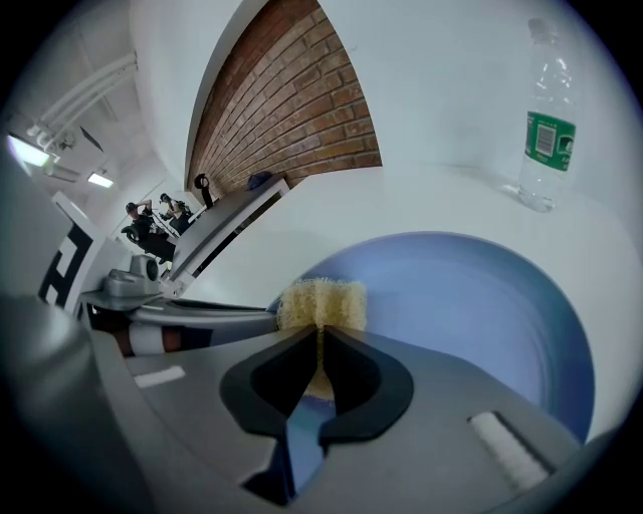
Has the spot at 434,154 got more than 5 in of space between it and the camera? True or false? true
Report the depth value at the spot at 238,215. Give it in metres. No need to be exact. Somewhere near 0.68 m.
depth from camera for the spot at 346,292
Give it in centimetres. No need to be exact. Roughly 11 cm from the viewpoint.
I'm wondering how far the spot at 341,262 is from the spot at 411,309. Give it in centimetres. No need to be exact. About 7 cm apart.
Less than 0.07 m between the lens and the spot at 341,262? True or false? false
